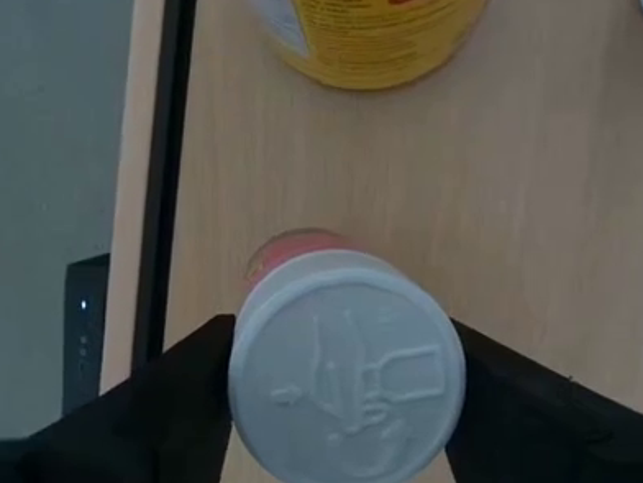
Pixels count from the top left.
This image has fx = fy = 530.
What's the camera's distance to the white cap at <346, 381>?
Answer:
approx. 0.084 m
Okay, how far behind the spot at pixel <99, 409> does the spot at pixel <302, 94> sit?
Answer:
approx. 0.102 m
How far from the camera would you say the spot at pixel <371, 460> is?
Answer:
approx. 0.086 m
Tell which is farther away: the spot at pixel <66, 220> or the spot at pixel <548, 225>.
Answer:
the spot at pixel <66, 220>
